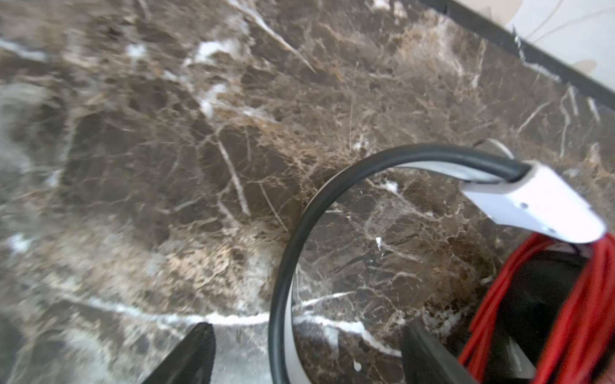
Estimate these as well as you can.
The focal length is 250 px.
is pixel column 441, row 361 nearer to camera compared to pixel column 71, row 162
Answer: Yes
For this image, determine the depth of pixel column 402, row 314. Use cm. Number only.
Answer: 15.5
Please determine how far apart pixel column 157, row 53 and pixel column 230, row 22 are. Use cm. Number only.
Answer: 4.3
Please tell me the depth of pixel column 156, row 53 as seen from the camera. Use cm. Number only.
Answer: 13.2
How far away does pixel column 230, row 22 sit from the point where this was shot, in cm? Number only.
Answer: 14.0
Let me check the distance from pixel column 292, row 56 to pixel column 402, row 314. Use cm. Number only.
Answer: 16.3
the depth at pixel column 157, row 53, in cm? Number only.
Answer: 13.2
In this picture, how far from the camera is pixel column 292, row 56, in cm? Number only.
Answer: 14.6
